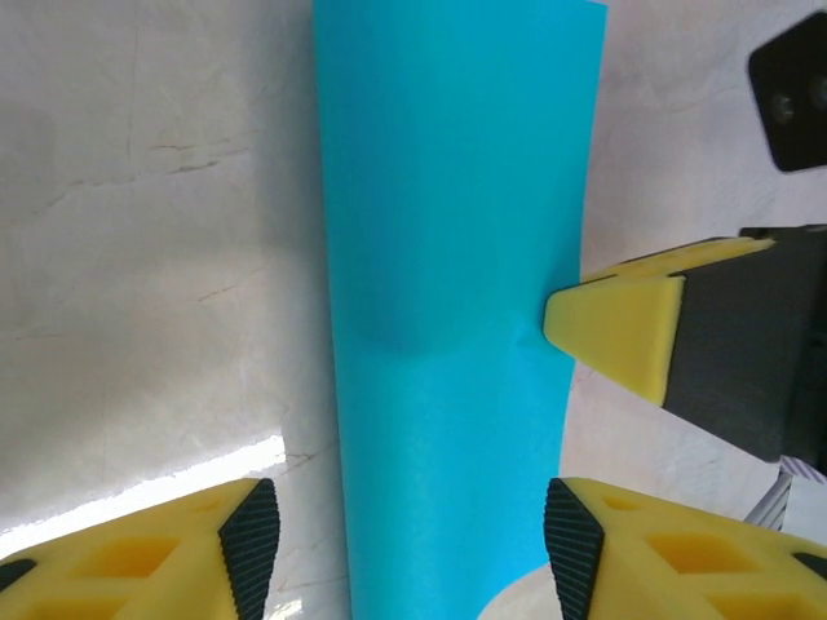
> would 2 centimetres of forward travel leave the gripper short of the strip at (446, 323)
Yes
